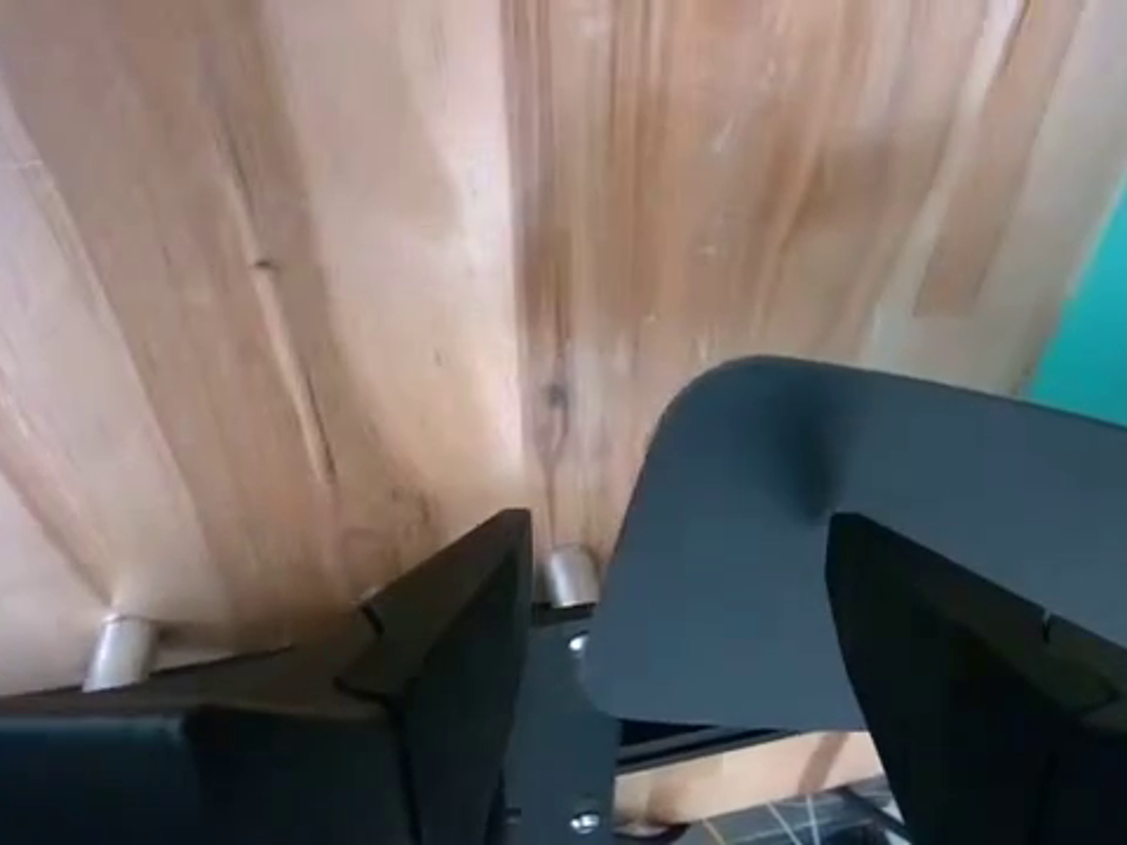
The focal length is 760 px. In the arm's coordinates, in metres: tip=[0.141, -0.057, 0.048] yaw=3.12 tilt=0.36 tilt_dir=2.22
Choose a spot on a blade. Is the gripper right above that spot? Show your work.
Blade: at (1057, 505)
Where the gripper would land: (679, 545)
Offset right in the image: about 0.055 m
Offset up in the image: about 0.004 m
Image right, in the arm's axes = (cos(yaw), sin(yaw)) = (cos(3.12), sin(3.12)) = (-1.000, 0.022)
Image up, in the arm's axes = (-sin(yaw), cos(yaw)) = (-0.022, -1.000)
Move = offset right * image right + offset up * image up = 0.055 * (-1.000, 0.022) + 0.004 * (-0.022, -1.000) = (-0.055, -0.003) m
Target = tip + move = (0.141, -0.057) + (-0.055, -0.003) = (0.086, -0.060) m
Distance to move = sqrt((-0.055)^2 + (-0.003)^2) = 0.055 m
Lined up (within 0.02 m)? 0.055 >= 0.02, so no
